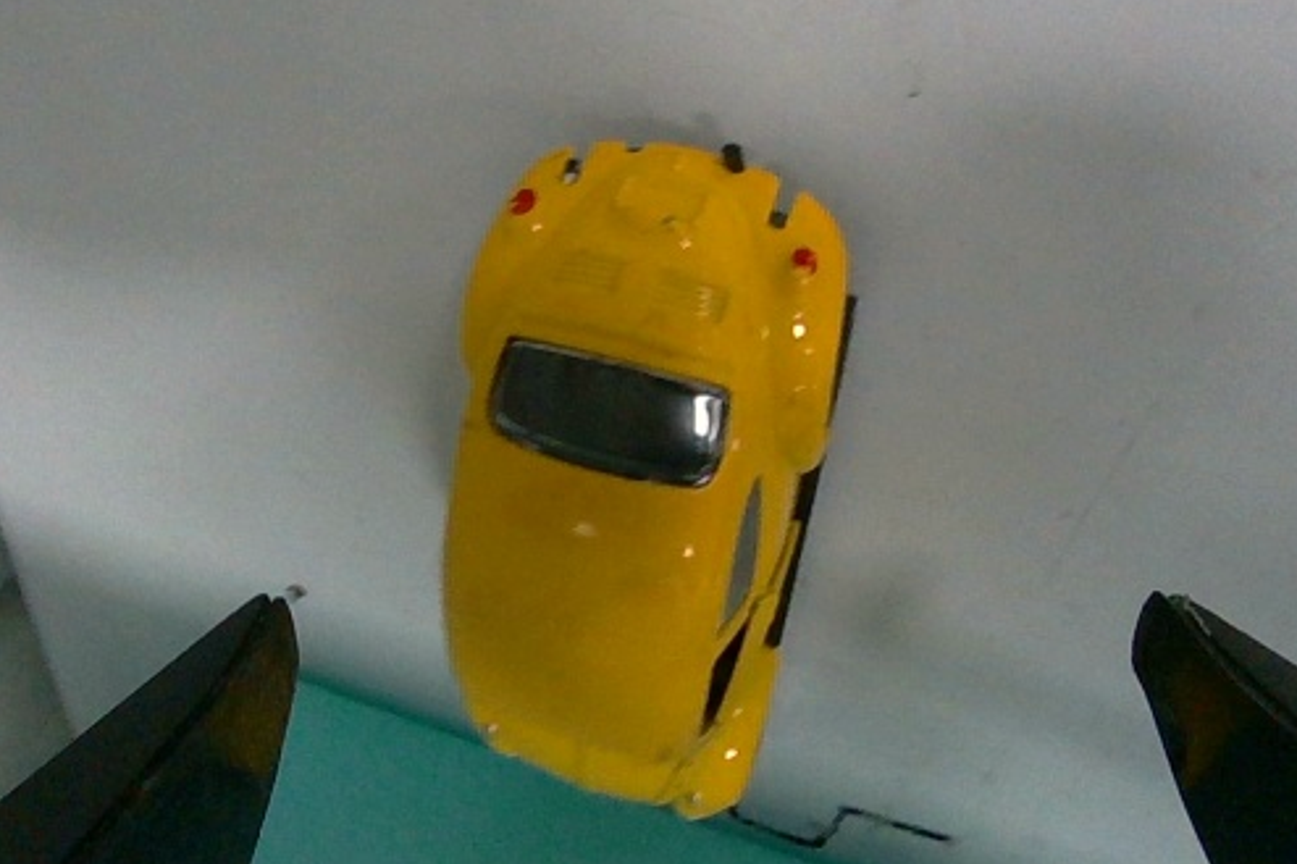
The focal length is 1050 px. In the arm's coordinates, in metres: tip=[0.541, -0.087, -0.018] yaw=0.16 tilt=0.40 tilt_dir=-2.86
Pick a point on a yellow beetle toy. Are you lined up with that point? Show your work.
Yellow beetle toy: at (639, 471)
Where the gripper would land: (717, 562)
Offset right in the image ≈ -0.010 m
Offset up in the image ≈ 0.008 m
Image right, in the arm's axes = (cos(yaw), sin(yaw)) = (cos(0.16), sin(0.16)) = (0.987, 0.159)
Image up, in the arm's axes = (-sin(yaw), cos(yaw)) = (-0.159, 0.987)
Move = offset right × image right + offset up × image up = -0.010 × (0.987, 0.159) + 0.008 × (-0.159, 0.987) = (-0.011, 0.006) m
Goal = tip + move = (0.541, -0.087) + (-0.011, 0.006) = (0.530, -0.081) m
Length of the move = √((-0.011)² + 0.006²) = 0.013 m
Lined up (within 0.02 m)? 0.013 < 0.02, so yes
